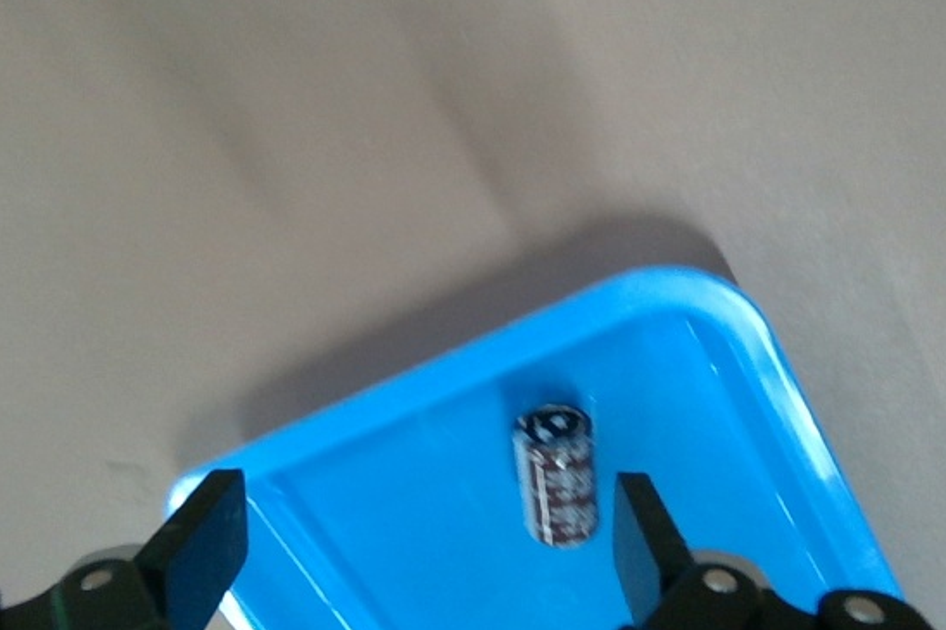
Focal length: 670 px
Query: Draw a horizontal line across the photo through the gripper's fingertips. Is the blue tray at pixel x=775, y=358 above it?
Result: yes
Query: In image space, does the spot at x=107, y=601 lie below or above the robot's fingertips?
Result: below
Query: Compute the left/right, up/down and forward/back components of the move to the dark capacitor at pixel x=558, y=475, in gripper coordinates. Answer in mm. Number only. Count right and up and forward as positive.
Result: [42, -24, 80]
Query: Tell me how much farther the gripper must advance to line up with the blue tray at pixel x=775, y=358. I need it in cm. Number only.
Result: 5.3
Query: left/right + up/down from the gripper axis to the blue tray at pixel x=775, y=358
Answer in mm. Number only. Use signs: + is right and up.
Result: [108, 26]
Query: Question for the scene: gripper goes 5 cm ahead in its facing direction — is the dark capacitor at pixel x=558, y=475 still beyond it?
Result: yes
